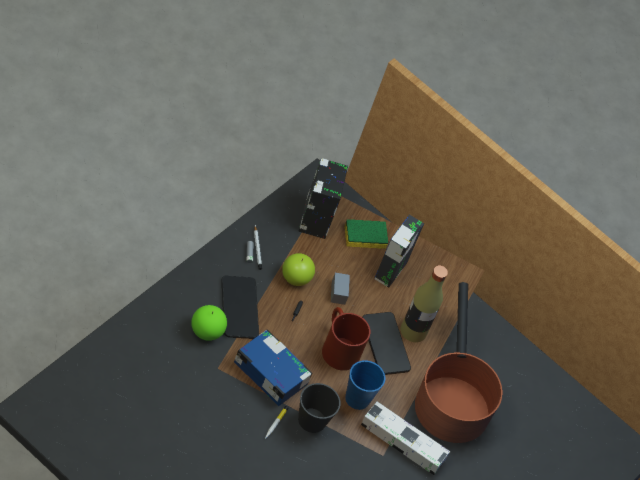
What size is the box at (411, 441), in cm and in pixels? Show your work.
Real size ≈ 18.9 cm
Edges: (368, 412), (442, 463)
Apparent size = √((442 − 368)² + (463 − 412)²) = 90 px
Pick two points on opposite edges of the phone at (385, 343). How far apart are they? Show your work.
Real size ≈ 7.1 cm
Edges: (371, 348), (401, 338)
Apparent size = √((401 − 371)² + (348 − 338)²) = 32 px
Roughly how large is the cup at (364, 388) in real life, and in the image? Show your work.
Real size ≈ 10.5 cm
Edges: (360, 409), (370, 361)
Apparent size = √((370 − 360)² + (409 − 361)²) = 49 px
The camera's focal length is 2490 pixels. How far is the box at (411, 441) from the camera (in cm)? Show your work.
Distance = focal length × real size / apparent size = 2490 × 18.9 / 90 = 522.9 cm
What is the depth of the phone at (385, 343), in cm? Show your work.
Distance = focal length × real size / apparent size = 2490 × 7.1 / 32 = 552.5 cm
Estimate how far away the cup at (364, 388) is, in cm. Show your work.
Distance = focal length × real size / apparent size = 2490 × 10.5 / 49 = 533.6 cm
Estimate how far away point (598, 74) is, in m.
7.254
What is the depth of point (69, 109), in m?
6.754
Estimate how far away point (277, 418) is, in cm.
520.8
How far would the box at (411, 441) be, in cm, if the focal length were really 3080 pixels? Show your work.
Distance = focal length × real size / apparent size = 3080 × 18.9 / 90 = 646.8 cm
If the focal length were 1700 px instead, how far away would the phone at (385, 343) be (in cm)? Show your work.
Distance = focal length × real size / apparent size = 1700 × 7.1 / 32 = 377.2 cm
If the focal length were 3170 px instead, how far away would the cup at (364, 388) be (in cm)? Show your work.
Distance = focal length × real size / apparent size = 3170 × 10.5 / 49 = 679.3 cm
